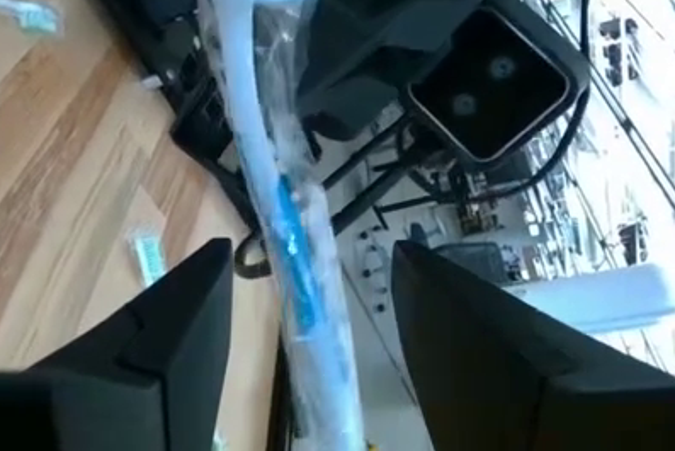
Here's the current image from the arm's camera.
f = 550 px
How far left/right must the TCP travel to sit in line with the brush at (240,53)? Probably 0.6in left.
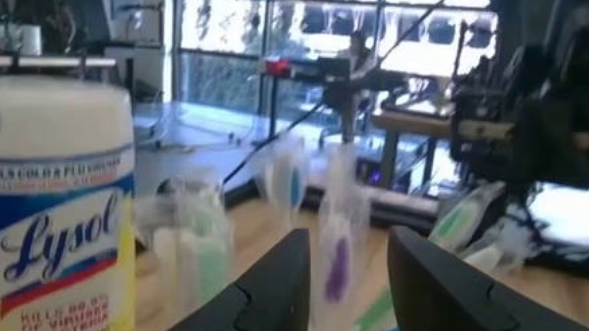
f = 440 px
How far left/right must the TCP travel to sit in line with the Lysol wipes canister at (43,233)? Probably 6.3in left.
